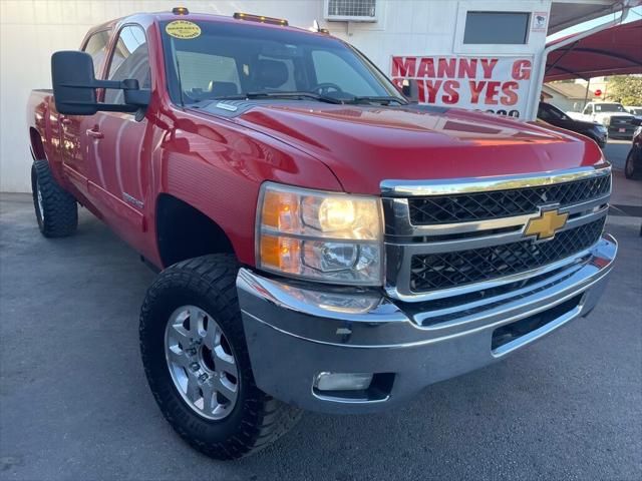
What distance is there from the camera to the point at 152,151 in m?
2.45

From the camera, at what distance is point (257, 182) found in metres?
1.75

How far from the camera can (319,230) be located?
163 centimetres

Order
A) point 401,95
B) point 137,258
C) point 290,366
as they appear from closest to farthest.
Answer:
point 290,366 → point 401,95 → point 137,258

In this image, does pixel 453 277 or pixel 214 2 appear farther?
pixel 214 2

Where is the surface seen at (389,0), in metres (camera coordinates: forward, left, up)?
(6.81, -0.94, 3.28)

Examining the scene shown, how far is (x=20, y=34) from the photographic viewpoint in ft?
24.0

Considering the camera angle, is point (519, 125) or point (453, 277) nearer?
point (453, 277)

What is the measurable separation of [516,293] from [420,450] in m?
0.89

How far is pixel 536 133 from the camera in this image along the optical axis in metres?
2.21

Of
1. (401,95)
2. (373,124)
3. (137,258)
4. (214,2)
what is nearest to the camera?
(373,124)

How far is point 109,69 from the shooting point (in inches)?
140

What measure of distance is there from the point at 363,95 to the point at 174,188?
144cm

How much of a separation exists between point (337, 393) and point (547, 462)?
1.16m

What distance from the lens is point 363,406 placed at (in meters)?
1.72

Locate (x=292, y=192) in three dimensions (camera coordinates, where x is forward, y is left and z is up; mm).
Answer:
(1642, 94, 157)

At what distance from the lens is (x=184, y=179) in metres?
2.17

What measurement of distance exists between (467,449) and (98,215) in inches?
119

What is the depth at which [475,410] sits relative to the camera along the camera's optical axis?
8.55 feet

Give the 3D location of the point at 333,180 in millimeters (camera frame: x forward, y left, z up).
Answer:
(1604, -40, 192)

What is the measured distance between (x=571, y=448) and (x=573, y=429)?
0.17 meters

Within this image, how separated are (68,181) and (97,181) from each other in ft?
3.53

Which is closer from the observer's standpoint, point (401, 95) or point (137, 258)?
point (401, 95)
